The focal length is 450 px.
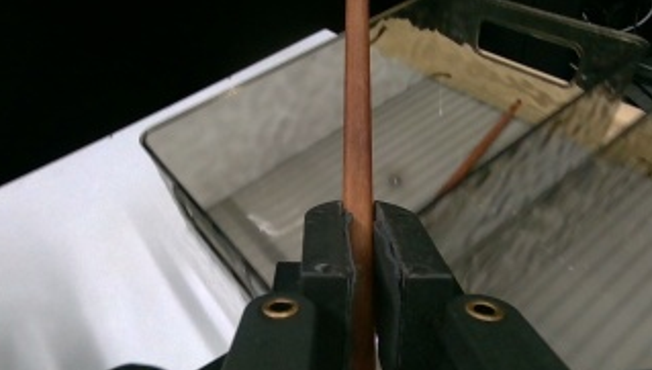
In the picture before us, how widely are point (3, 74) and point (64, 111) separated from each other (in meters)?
0.063

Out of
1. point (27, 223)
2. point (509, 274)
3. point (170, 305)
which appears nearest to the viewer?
point (509, 274)

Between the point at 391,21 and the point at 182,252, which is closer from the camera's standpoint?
the point at 182,252

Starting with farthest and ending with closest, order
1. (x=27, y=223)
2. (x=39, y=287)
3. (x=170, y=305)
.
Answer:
(x=27, y=223)
(x=39, y=287)
(x=170, y=305)

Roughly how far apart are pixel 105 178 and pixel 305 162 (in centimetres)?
16.3

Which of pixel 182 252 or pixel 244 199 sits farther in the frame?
pixel 244 199

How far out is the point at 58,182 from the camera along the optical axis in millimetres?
356

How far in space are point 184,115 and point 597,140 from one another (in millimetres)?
265

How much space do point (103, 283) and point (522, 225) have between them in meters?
0.246

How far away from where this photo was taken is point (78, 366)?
0.776ft

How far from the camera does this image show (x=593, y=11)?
1.329 metres

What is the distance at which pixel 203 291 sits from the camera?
26.3cm

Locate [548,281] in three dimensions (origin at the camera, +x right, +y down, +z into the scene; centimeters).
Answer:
(12.0, 5.2, 24.0)

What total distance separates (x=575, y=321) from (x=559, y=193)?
0.242ft

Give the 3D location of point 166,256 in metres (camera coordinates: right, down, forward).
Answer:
(-0.104, 0.047, 0.286)

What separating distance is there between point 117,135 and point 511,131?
32.9 centimetres

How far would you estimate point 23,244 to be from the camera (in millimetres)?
309

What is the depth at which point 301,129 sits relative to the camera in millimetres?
334

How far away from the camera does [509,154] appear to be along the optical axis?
0.212m

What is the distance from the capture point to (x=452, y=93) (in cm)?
37.5

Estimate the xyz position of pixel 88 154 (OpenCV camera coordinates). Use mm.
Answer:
(-206, -27, 379)

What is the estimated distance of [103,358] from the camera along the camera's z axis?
238mm

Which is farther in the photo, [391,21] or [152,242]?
[391,21]
